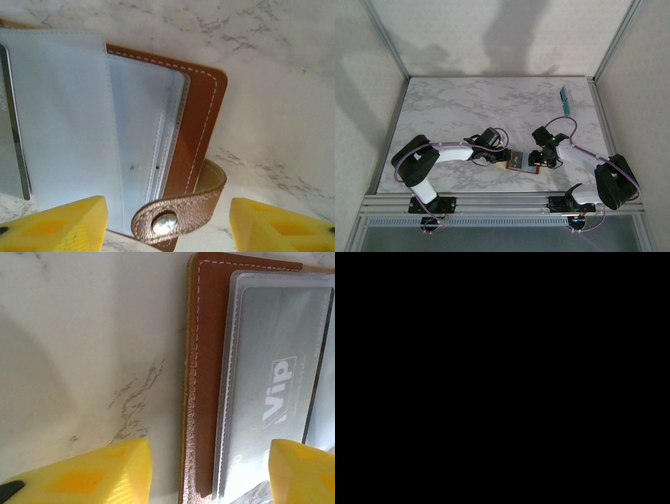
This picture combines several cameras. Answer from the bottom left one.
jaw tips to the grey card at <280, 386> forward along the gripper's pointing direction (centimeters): 2.9
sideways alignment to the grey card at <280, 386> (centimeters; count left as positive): -2.8
